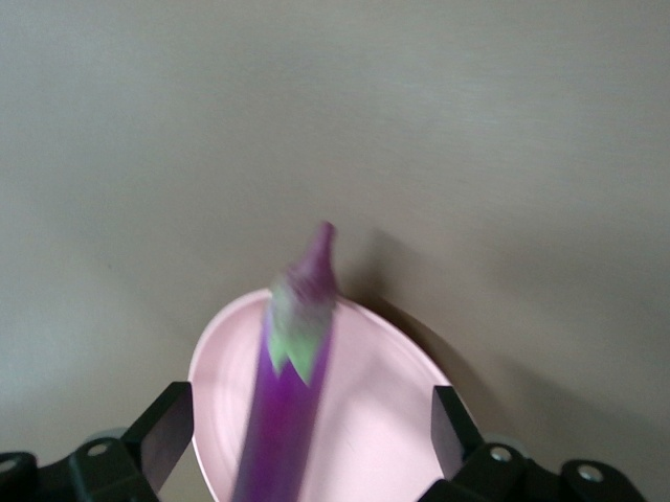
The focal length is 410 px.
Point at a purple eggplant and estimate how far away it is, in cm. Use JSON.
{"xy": [296, 334], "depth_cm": 17.6}
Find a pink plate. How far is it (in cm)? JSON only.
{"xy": [371, 454], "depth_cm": 23.5}
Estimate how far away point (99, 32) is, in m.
0.299
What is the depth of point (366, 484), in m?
0.240
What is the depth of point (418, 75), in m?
0.198
